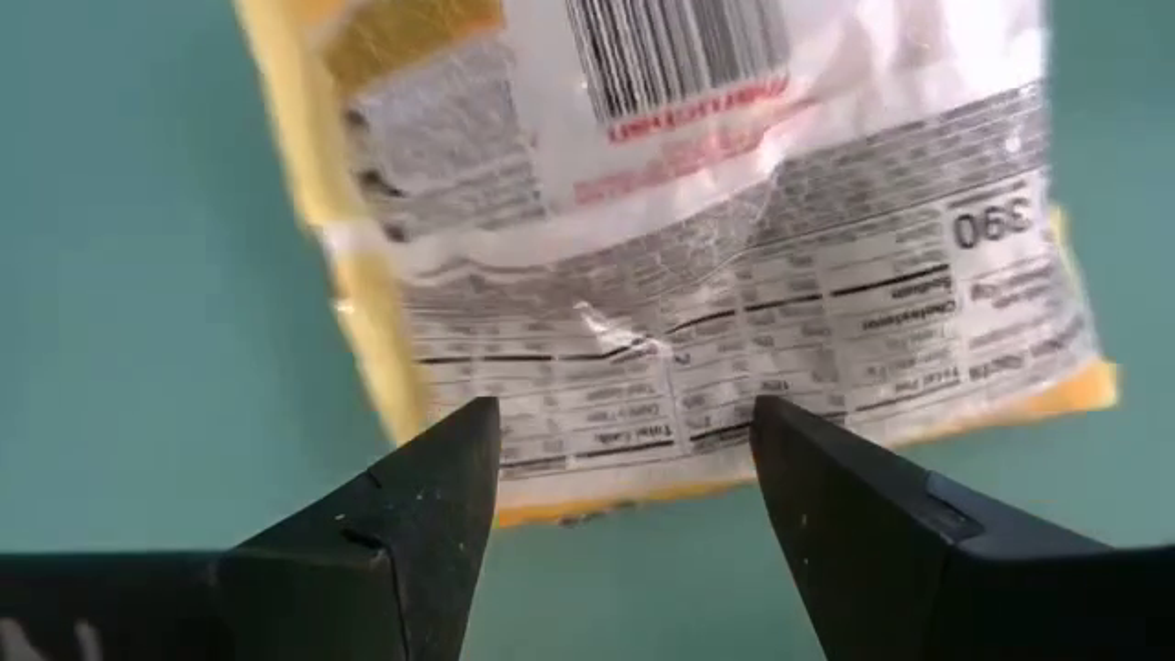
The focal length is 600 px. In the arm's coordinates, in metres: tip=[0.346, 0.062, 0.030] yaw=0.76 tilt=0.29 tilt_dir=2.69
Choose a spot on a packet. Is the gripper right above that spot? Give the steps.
Packet: at (667, 208)
Where the gripper would land: (642, 412)
Offset right in the image ≈ 0.004 m
Offset up in the image ≈ 0.042 m
Image right, in the arm's axes = (cos(yaw), sin(yaw)) = (cos(0.76), sin(0.76)) = (0.725, 0.689)
Image up, in the arm's axes = (-sin(yaw), cos(yaw)) = (-0.689, 0.725)
Move = offset right × image right + offset up × image up = 0.004 × (0.725, 0.689) + 0.042 × (-0.689, 0.725) = (-0.026, 0.033) m
Target = tip + move = (0.346, 0.062) + (-0.026, 0.033) = (0.320, 0.095) m
Distance to move = √((-0.026)² + 0.033²) = 0.042 m
Lined up (within 0.02 m)? 0.042 ≥ 0.02, so no
